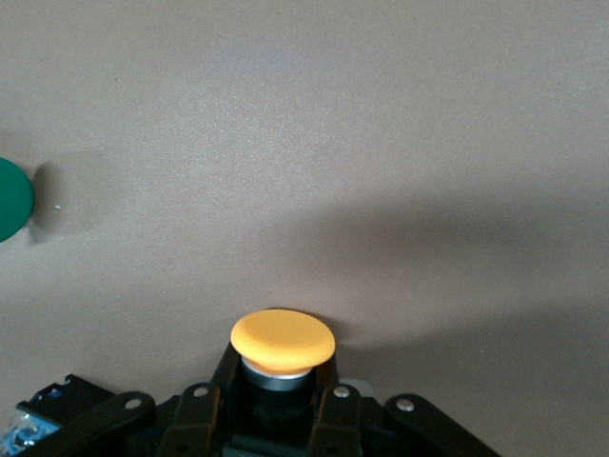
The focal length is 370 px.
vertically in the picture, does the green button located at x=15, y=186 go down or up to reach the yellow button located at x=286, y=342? Down
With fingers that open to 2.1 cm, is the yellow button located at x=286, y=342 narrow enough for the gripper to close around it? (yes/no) No
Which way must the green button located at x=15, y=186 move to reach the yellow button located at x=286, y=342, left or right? Right
